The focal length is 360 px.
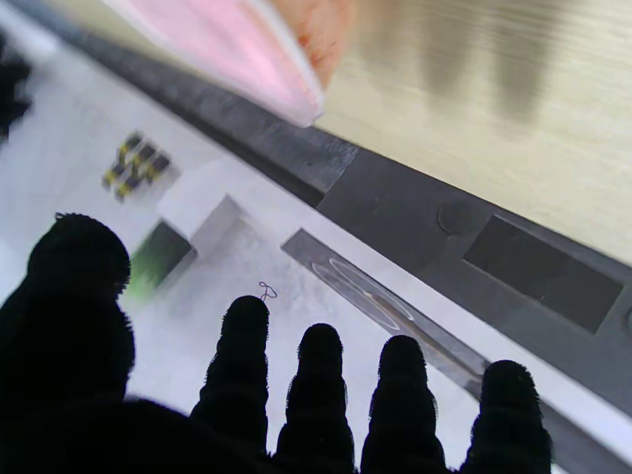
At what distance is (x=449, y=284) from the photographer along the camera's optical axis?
1.205 feet

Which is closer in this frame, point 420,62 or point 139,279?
point 420,62

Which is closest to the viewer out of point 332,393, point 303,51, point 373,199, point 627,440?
point 332,393

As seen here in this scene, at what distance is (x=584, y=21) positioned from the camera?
0.436ft

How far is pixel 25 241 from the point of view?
53.9cm

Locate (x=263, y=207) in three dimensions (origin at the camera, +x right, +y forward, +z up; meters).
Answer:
(-0.067, 0.449, 0.037)

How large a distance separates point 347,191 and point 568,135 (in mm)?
248

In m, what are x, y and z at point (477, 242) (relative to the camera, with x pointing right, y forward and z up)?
(0.159, 0.372, -0.006)

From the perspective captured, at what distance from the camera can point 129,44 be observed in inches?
21.73

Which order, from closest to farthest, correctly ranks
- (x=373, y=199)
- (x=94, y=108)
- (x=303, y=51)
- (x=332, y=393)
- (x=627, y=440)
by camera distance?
1. (x=332, y=393)
2. (x=303, y=51)
3. (x=627, y=440)
4. (x=373, y=199)
5. (x=94, y=108)

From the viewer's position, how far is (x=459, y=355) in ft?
1.132

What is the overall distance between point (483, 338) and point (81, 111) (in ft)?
2.276

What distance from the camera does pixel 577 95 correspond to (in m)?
0.167

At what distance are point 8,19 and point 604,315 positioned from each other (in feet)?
3.718

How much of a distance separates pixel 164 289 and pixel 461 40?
41.1 cm

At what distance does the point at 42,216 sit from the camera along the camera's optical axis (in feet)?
1.788

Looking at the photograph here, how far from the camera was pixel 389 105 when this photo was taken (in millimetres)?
269

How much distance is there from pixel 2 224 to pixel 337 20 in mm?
675

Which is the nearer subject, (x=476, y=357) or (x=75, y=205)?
(x=476, y=357)

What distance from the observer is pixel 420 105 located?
247mm

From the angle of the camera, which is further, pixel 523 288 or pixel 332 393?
pixel 523 288

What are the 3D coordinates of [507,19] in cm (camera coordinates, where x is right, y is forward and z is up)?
(7.5, 14.9, 8.6)

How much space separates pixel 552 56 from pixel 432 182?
0.248m
